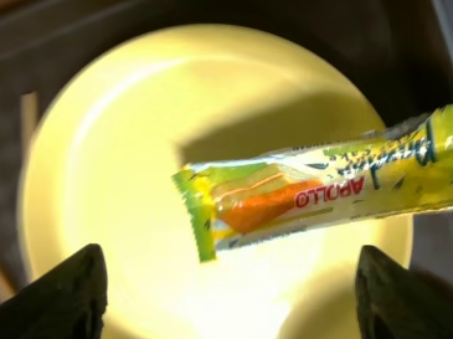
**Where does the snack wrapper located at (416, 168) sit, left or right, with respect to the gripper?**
right

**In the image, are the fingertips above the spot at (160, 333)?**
yes

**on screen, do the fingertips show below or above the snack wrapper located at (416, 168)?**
below

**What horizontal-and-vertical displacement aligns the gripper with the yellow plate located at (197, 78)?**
0.6 inches to the left, 0.5 inches up

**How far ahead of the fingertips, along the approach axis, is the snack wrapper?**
2.7 inches

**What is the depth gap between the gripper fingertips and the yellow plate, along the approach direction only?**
4.8 inches

